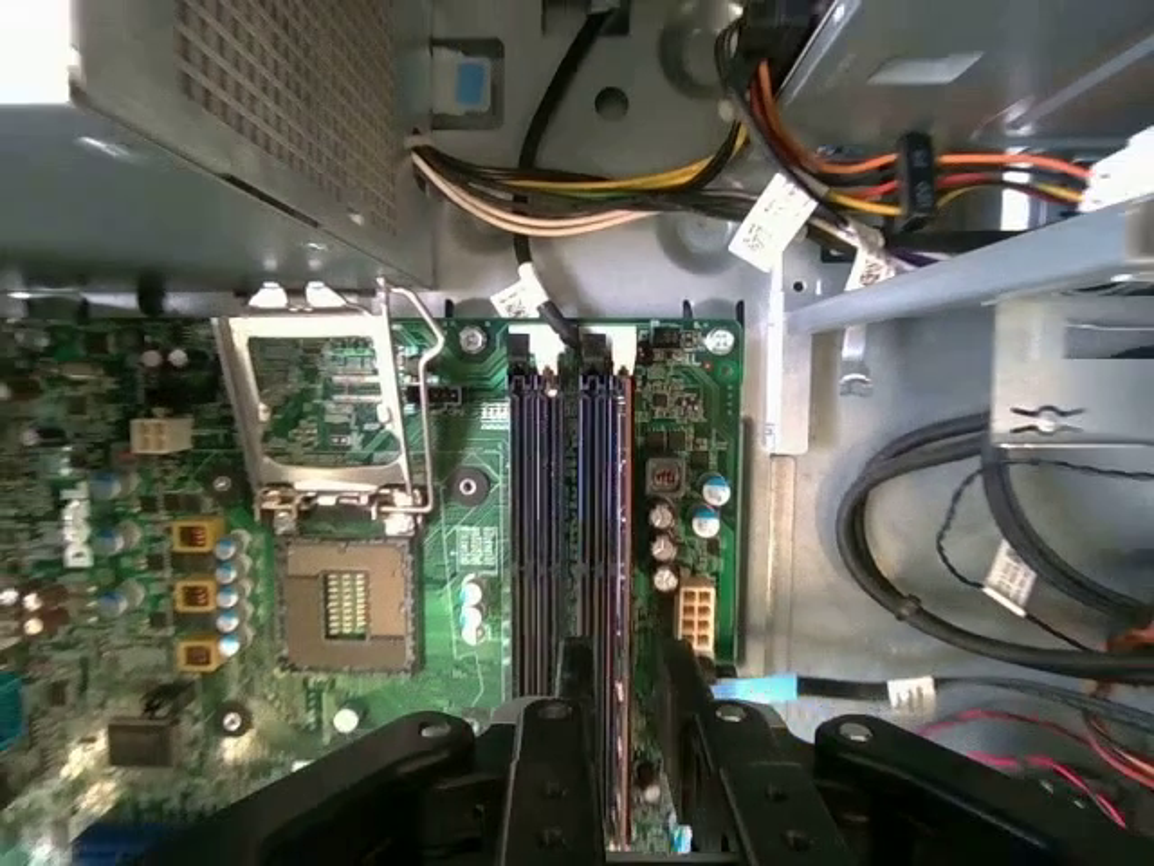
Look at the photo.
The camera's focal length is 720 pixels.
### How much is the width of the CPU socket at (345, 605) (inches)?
1.6 inches

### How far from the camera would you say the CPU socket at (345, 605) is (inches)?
8.5 inches

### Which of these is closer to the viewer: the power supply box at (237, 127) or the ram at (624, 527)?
the power supply box

